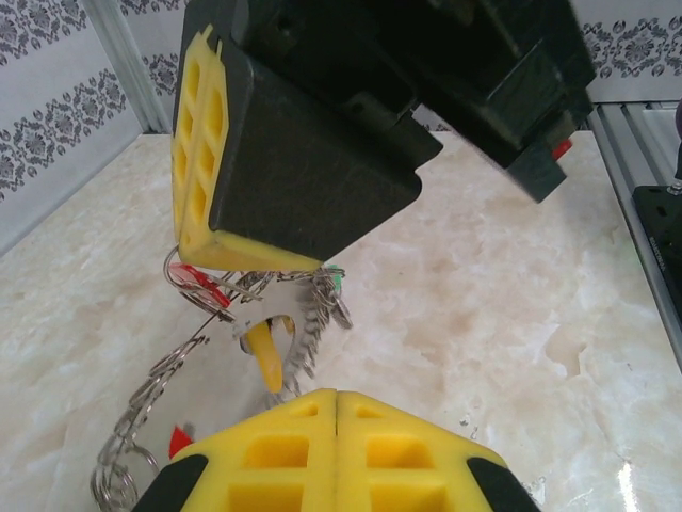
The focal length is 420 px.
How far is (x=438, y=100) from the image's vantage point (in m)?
0.089

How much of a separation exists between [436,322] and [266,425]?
299 millimetres

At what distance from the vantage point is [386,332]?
0.356 metres

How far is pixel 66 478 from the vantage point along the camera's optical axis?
30.1 cm

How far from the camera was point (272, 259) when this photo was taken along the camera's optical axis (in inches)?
4.23

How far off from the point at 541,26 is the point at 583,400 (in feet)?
0.983

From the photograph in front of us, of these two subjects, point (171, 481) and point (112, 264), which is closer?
point (171, 481)

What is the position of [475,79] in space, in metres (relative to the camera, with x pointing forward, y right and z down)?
(0.071, 0.024, -0.031)

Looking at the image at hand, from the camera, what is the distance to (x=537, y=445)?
272 millimetres

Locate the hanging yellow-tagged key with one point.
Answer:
(265, 363)

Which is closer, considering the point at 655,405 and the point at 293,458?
the point at 293,458

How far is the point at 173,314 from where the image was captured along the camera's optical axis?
0.406 m

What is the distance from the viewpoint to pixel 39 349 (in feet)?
1.299

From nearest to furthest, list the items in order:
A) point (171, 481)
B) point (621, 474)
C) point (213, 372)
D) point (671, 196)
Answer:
point (171, 481) → point (621, 474) → point (213, 372) → point (671, 196)

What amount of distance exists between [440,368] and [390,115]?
0.868 ft

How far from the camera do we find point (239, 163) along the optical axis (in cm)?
8.3

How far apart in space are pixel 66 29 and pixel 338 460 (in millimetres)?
787

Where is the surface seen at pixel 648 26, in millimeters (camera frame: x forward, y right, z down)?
(511, 387, -287)
